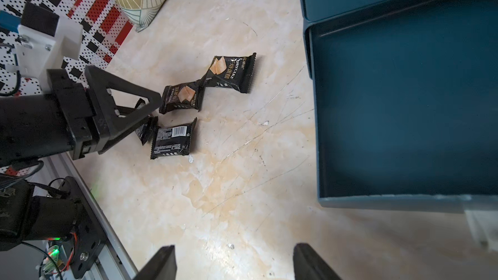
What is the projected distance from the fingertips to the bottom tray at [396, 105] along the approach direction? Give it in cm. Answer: 12
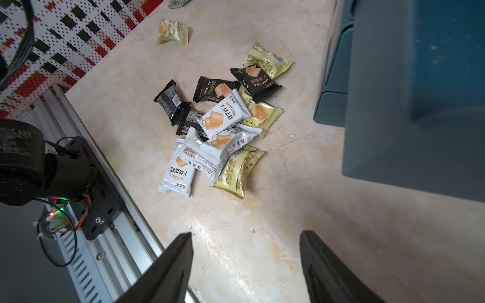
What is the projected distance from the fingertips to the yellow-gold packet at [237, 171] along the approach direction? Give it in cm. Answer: 13
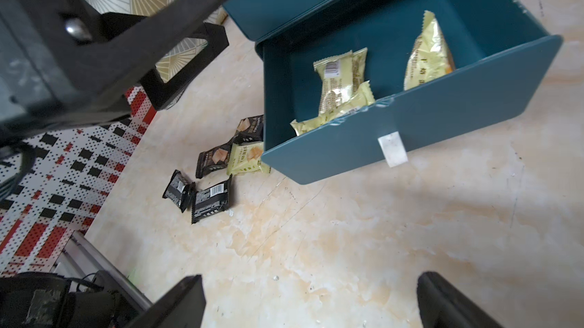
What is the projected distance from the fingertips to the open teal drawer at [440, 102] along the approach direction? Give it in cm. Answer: 9
